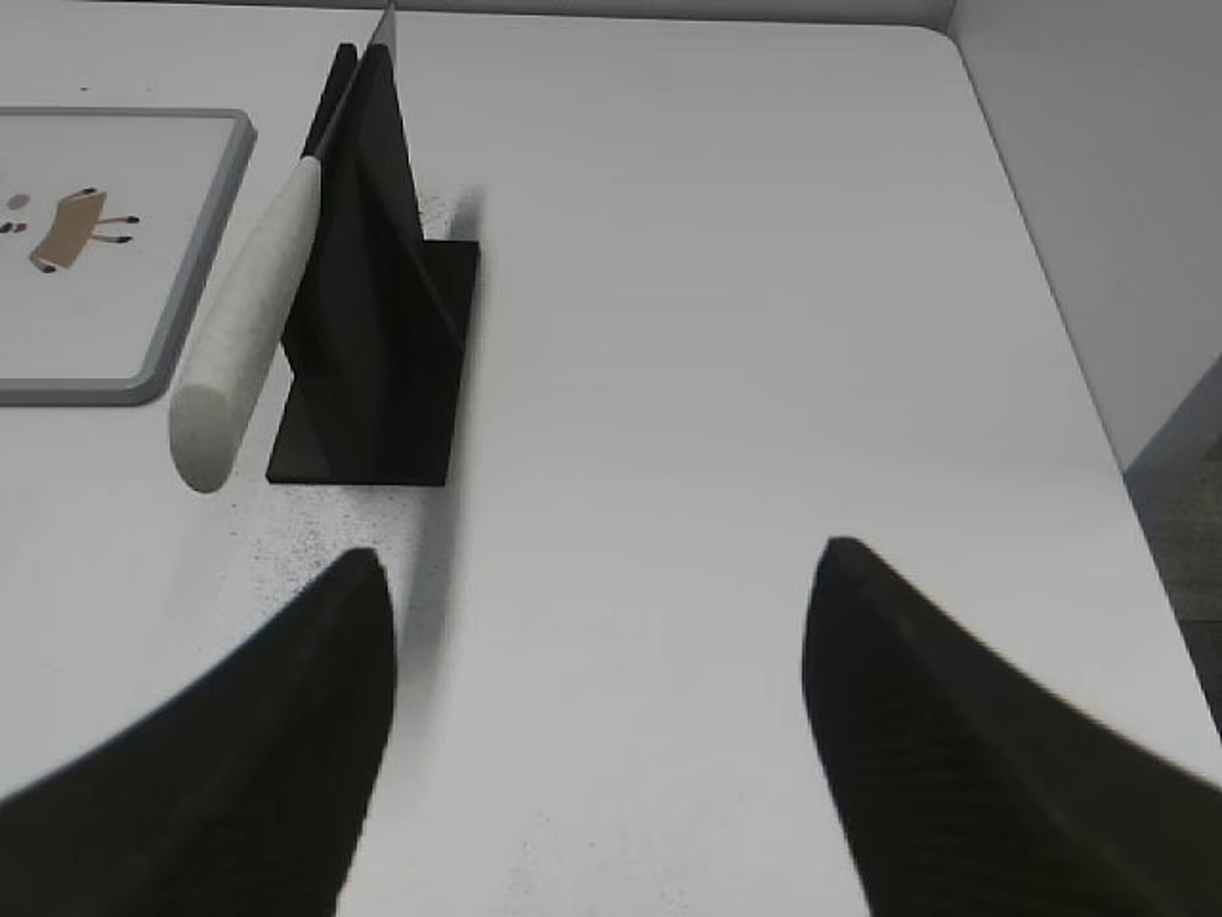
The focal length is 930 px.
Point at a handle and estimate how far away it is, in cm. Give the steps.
Position in the image: (239, 344)
Opposite edges: (210, 307), (282, 333)
Size in the image = √((282 - 210)² + (333 - 307)²) = 77 px
Actual size ≈ 2.2 cm
Depth = focal length · actual size / size in the image = 930 · 2.2 / 77 = 26.6 cm
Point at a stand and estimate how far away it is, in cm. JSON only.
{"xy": [382, 306], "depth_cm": 40.6}
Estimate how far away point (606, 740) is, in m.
0.34
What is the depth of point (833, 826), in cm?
32.6
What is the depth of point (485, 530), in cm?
39.6
